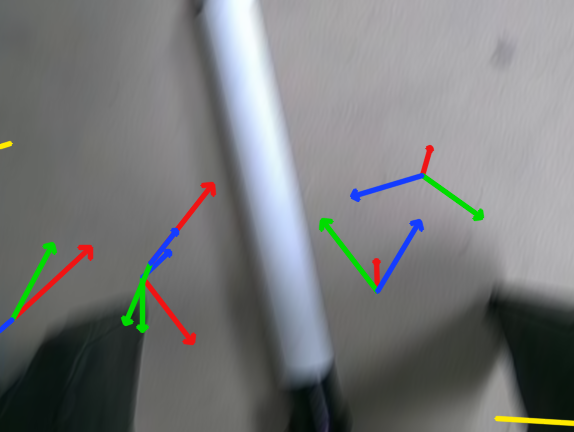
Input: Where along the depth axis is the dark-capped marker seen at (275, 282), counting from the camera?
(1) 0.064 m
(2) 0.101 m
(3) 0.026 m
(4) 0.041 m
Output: 2
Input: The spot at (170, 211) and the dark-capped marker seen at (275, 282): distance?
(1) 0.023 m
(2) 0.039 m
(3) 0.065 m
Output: 1
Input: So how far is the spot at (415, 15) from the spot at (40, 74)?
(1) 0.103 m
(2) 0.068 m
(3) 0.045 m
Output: 2
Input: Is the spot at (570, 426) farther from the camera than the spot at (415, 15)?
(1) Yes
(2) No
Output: 2
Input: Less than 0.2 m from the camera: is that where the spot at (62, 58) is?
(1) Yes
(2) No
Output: 1
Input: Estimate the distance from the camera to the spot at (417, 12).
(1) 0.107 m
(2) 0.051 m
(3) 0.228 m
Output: 1
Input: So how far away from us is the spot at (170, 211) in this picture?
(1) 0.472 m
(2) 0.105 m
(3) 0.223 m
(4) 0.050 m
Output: 2
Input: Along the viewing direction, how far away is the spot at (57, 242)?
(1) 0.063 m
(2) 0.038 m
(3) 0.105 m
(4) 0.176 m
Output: 3
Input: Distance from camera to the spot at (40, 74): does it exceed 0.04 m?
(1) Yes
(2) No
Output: 1
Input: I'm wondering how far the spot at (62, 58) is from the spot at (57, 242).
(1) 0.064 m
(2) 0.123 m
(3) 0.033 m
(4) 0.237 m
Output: 3
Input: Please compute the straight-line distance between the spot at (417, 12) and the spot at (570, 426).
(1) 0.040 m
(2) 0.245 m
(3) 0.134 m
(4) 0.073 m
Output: 4
